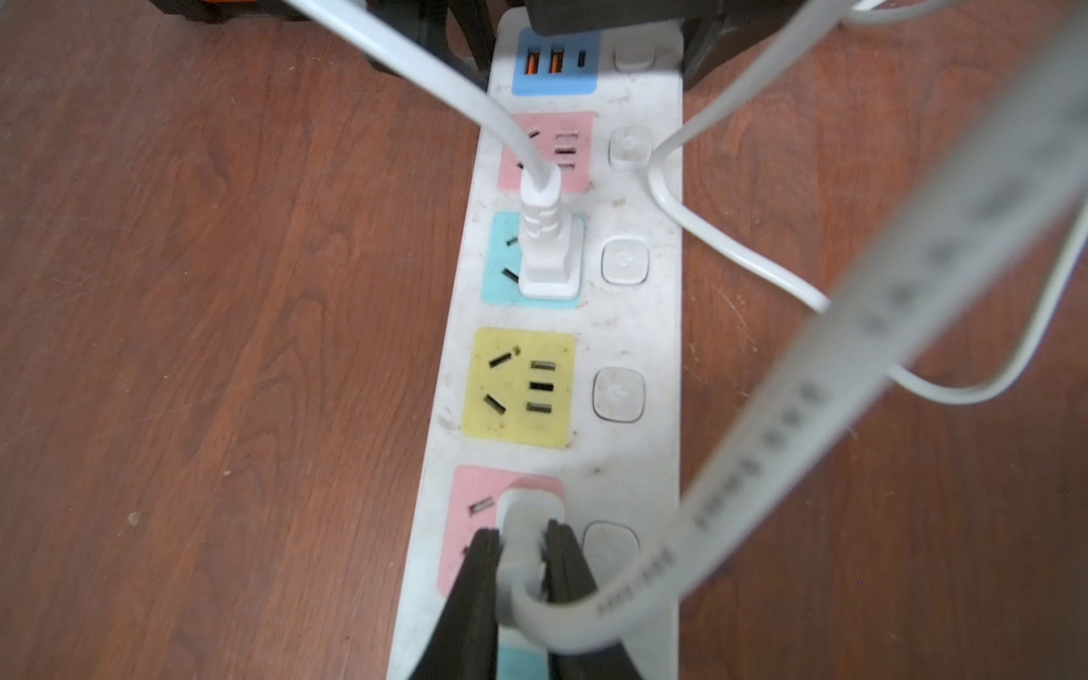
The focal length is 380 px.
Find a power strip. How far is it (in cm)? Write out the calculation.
Pixel: (557, 392)
Opposite edges: (445, 336), (680, 377)
Size in the image = sqrt((680 - 445)**2 + (377 - 336)**2) = 239 px
True size ~ 7.9 cm
Depth = focal length * true size / size in the image = 380 * 7.9 / 239 = 12.6 cm
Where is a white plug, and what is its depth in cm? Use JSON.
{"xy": [549, 228], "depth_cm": 11.4}
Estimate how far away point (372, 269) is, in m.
0.176
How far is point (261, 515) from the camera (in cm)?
15.3
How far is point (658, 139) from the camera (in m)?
0.143
